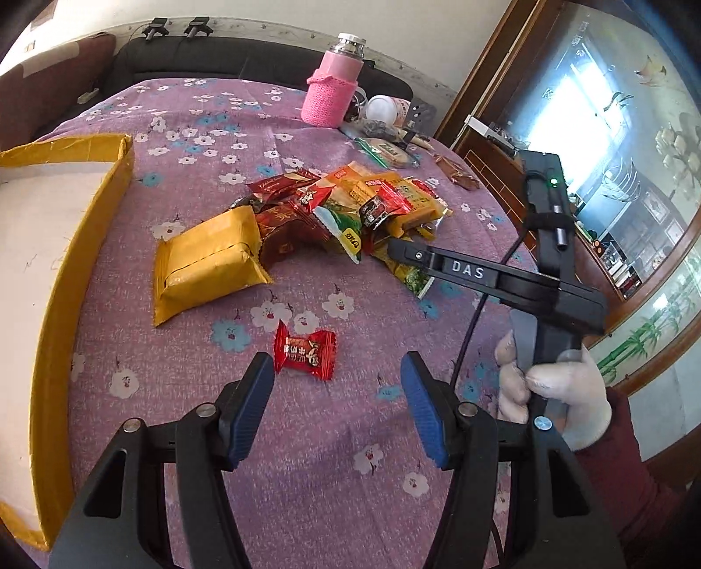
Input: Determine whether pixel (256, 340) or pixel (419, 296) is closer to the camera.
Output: pixel (256, 340)
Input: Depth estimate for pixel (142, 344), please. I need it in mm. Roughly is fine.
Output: approx. 123 millimetres
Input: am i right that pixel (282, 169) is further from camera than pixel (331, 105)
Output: no
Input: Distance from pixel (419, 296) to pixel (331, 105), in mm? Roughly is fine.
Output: approx. 360 millimetres
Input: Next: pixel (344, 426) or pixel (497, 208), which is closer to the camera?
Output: pixel (344, 426)
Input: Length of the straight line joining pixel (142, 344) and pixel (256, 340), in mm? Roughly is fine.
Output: approx. 71 millimetres
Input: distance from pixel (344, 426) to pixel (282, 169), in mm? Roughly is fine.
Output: approx. 264 millimetres
